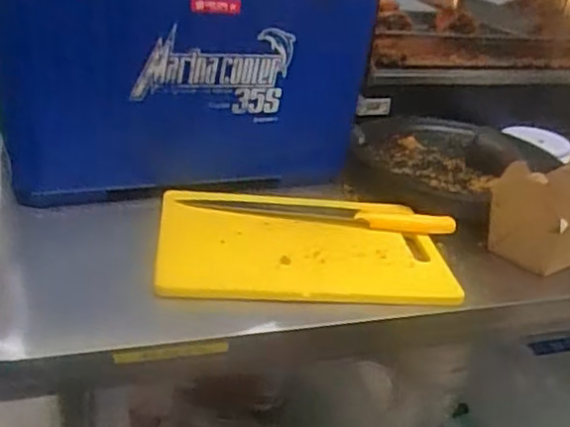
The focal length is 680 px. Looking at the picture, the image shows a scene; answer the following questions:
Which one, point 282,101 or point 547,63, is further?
point 547,63

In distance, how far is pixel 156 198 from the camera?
90.7cm

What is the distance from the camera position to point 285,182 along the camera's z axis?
39.70 inches

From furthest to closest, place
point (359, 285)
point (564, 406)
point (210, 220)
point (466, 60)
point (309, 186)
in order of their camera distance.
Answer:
1. point (564, 406)
2. point (466, 60)
3. point (309, 186)
4. point (210, 220)
5. point (359, 285)

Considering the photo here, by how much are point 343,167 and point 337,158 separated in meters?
0.02

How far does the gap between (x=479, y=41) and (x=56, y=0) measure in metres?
0.79

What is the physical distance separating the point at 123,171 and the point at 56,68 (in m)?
0.17

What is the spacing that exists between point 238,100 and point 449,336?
0.39m

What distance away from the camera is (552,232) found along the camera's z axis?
81.4 centimetres

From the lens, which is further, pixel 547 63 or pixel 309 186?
pixel 547 63

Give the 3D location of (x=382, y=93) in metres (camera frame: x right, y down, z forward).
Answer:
(0.174, -0.215, 1.216)

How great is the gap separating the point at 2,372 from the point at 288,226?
0.38 metres

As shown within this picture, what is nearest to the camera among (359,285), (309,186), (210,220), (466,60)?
(359,285)

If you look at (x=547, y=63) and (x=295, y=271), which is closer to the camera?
(x=295, y=271)

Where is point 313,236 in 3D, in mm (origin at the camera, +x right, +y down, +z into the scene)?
(36, 29, 857)

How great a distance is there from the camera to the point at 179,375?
1213 millimetres

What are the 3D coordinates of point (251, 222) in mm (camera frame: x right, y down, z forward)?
(-43, 11, 870)

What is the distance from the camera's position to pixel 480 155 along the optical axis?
108.2 centimetres

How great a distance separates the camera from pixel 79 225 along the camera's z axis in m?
0.85

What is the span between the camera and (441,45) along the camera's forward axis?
117.4 centimetres

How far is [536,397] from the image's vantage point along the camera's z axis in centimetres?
152.3

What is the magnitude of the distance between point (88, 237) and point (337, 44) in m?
0.41

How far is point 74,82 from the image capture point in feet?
2.96
